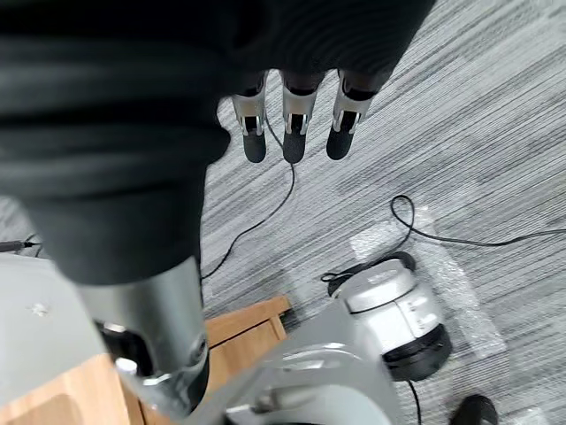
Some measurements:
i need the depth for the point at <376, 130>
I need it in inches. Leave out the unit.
26.2

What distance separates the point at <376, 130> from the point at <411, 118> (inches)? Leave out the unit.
3.2

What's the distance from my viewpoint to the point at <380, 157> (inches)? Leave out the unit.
25.9

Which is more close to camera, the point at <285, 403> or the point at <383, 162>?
point at <285, 403>

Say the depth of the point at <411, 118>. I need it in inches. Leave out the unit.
25.1

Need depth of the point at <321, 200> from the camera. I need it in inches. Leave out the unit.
27.8

